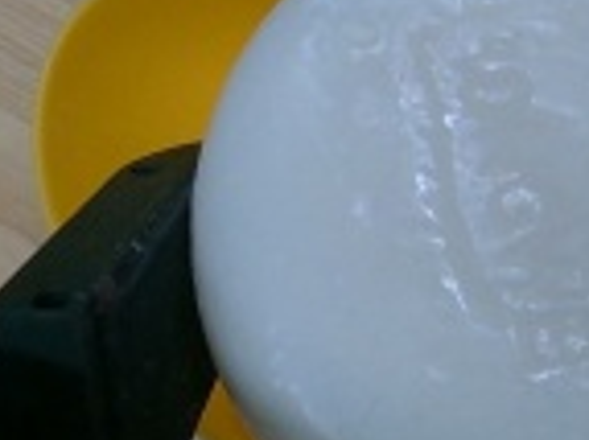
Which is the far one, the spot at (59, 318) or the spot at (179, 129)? The spot at (179, 129).
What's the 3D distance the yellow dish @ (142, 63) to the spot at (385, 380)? About 7.0 cm.
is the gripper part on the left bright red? no, it's dark, nearly black
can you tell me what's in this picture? a big whitish rounded object with raised shiny marks fills the right side, next to a dark gripper part, with a yellow dish-like thing on a light wood surface behind.
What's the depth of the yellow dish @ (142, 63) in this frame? About 12.6 cm.
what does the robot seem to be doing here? handling a whitish rounded object, maybe over a dish
